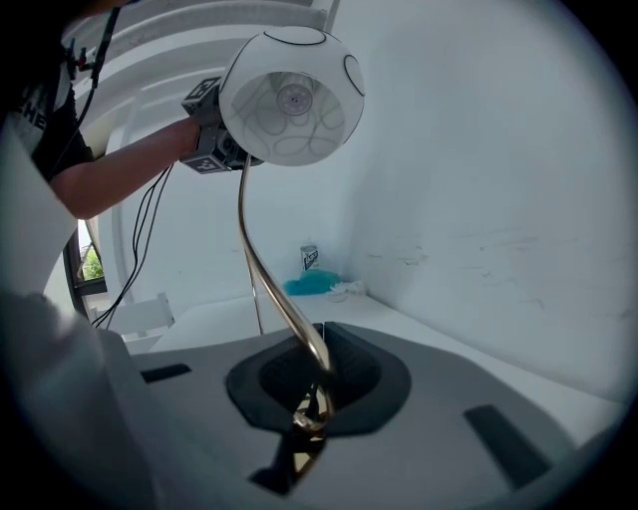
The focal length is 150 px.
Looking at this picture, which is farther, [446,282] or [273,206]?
[273,206]

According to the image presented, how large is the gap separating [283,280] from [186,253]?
0.384 m

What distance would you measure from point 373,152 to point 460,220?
251 millimetres

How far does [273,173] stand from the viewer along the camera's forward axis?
53.1 centimetres

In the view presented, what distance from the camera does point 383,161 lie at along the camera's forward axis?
29.2 centimetres

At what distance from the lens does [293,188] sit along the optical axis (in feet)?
1.837

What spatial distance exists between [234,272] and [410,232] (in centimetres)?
56.3

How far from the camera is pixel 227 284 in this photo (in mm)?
505

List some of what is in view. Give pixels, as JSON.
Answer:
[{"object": "brass stem", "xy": [261, 268]}]

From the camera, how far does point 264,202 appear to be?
1.738 ft

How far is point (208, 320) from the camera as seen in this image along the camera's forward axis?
0.353m

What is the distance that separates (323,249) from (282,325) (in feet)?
1.100

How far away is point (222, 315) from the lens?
0.383 meters

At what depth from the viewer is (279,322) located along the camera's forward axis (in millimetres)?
335

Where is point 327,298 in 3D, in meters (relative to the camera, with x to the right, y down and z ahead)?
(0.017, 0.138, 0.440)

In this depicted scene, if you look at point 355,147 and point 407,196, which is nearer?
point 407,196

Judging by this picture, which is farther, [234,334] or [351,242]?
[351,242]

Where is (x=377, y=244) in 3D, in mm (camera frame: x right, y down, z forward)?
(142, -20, 370)
